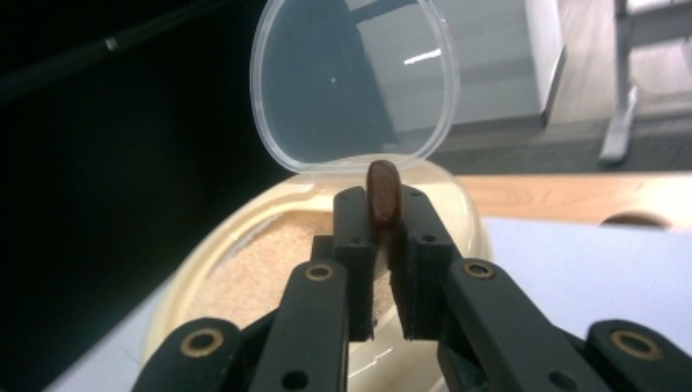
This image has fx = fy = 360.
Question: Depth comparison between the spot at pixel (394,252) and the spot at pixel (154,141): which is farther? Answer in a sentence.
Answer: The spot at pixel (154,141) is further away.

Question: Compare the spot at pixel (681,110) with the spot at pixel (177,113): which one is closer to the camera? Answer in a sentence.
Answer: The spot at pixel (177,113) is closest.

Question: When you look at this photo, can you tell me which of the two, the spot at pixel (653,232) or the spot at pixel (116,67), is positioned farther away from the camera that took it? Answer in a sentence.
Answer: I'd go with the spot at pixel (116,67).

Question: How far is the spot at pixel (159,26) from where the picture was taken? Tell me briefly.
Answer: 111.1cm or so.

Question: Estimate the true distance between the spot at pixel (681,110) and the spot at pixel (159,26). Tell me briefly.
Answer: 191.5cm or so.

